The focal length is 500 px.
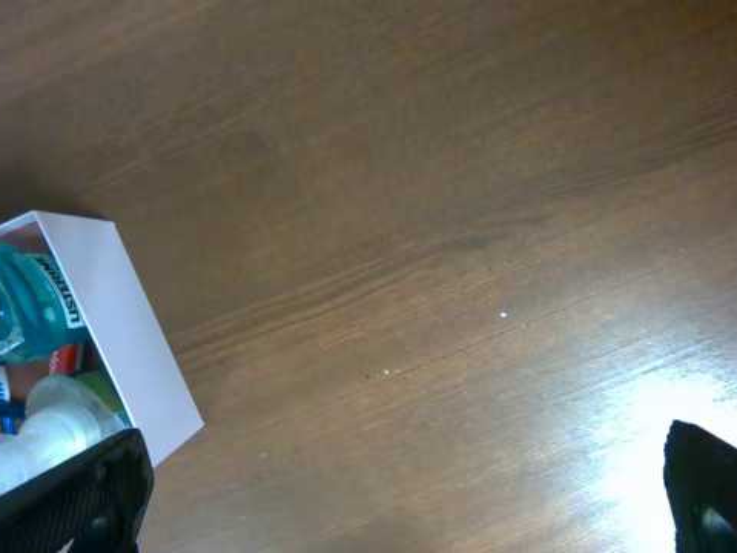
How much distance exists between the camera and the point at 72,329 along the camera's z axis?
33.4cm

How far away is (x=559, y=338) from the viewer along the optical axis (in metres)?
0.41

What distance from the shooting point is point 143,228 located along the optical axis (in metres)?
0.43

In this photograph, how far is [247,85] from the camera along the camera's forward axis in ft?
1.38

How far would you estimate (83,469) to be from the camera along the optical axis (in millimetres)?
79

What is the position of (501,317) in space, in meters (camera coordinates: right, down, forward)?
(0.112, 0.034, 0.414)

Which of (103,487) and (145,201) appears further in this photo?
(145,201)

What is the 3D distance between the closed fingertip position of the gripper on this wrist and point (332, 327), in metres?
0.33

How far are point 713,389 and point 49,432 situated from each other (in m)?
0.49

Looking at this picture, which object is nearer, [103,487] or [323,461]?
[103,487]

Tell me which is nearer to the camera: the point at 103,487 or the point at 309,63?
the point at 103,487

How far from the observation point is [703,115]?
0.40m

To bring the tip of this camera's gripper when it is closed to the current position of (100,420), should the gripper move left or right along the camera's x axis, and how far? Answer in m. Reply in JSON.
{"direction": "left", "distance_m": 0.178}

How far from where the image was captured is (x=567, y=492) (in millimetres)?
414

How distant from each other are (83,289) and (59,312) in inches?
1.18

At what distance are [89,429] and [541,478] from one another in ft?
1.13

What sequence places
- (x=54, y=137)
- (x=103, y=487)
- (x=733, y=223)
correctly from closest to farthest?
(x=103, y=487), (x=733, y=223), (x=54, y=137)

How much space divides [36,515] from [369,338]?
356mm

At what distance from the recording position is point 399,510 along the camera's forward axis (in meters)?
0.42

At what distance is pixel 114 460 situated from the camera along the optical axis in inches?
3.39

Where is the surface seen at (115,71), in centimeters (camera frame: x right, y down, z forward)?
(-21.4, -17.4, 42.8)

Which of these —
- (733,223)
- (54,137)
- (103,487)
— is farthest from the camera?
(54,137)

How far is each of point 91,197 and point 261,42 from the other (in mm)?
196

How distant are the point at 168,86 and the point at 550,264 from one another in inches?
13.98

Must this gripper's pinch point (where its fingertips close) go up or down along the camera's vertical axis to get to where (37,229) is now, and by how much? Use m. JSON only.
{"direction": "up", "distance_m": 0.068}

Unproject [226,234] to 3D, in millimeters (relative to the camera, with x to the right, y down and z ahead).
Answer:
(-119, -36, 426)

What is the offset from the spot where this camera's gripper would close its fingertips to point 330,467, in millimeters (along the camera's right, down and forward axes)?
(-35, 129, 332)
